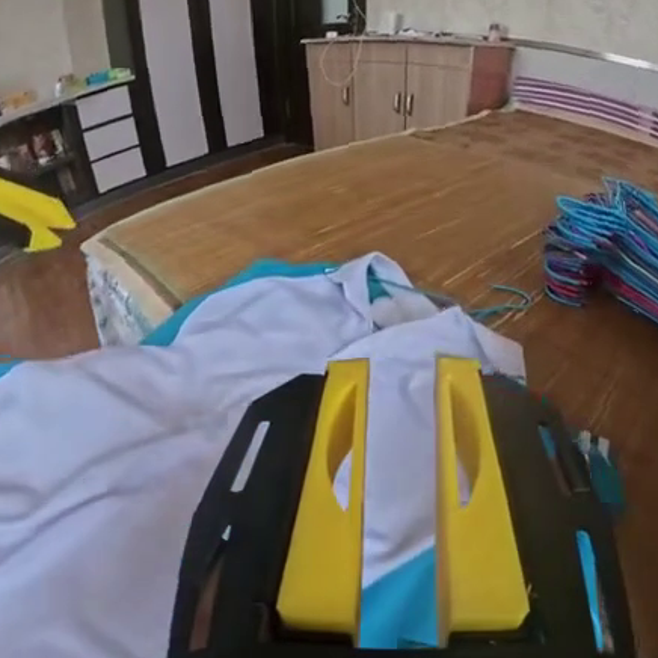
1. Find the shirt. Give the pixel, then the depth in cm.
(126,494), 35.0 cm
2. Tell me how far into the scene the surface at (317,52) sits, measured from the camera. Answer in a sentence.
Measured from the camera, the surface at (317,52) is 225.3 cm away.
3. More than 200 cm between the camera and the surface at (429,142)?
No.
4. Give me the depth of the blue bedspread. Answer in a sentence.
I can't spot any blue bedspread.
